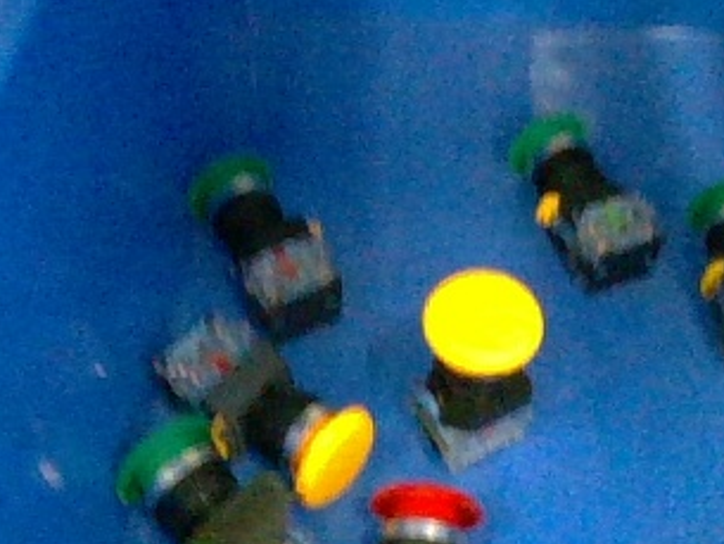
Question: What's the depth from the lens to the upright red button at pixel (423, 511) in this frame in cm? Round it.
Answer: 29cm

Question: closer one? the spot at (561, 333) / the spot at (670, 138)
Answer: the spot at (561, 333)

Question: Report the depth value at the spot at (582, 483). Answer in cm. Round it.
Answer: 33cm

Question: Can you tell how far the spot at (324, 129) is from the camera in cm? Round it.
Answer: 46cm

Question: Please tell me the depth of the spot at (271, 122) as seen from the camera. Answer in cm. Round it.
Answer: 47cm

